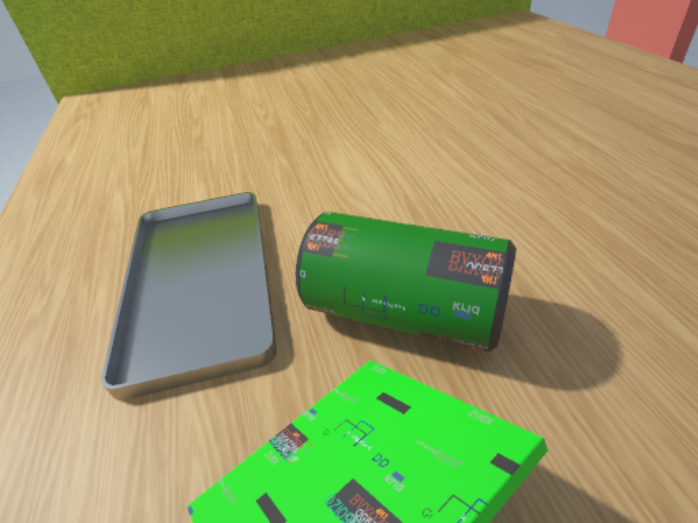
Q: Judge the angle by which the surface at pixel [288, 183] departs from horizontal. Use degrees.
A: 0°
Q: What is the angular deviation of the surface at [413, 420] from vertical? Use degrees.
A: 63°
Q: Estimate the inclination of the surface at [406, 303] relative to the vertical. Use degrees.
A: 20°
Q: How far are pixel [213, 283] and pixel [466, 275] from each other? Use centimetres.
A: 19.2 cm
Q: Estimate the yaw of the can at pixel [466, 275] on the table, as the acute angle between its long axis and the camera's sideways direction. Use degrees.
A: 21°
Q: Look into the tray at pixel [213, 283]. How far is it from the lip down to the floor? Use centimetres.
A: 1.0 cm
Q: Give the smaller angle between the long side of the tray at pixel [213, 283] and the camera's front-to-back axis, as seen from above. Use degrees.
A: 8°
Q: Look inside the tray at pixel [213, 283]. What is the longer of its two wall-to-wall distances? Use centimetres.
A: 18.4 cm
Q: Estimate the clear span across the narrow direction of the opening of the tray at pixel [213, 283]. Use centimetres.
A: 9.9 cm
